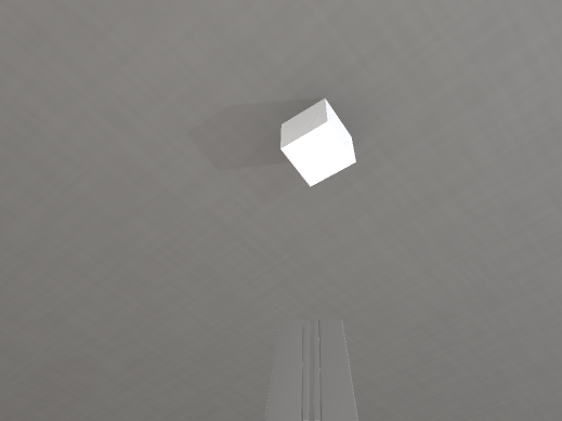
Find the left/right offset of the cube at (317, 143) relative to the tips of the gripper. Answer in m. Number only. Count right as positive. +0.002
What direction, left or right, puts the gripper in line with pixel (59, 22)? left
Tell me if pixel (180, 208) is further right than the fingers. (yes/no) no
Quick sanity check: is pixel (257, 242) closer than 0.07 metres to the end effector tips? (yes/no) no
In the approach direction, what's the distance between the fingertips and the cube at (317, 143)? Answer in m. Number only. 0.078
